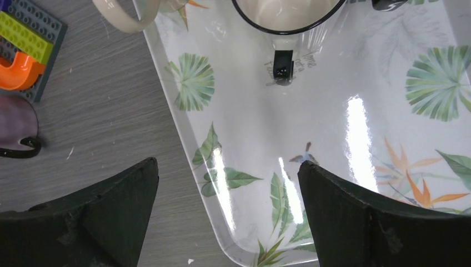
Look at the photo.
Query: With sorted(objs, key=lambda o: o.x), would the white mug @ (125, 23) appear before or after a detection at the image's centre column?
1) before 2) after
Result: 1
Query: Scanning the photo from its left edge to its right, does the centre come after or before the tray @ (368, 116)?
1) after 2) before
Result: 2
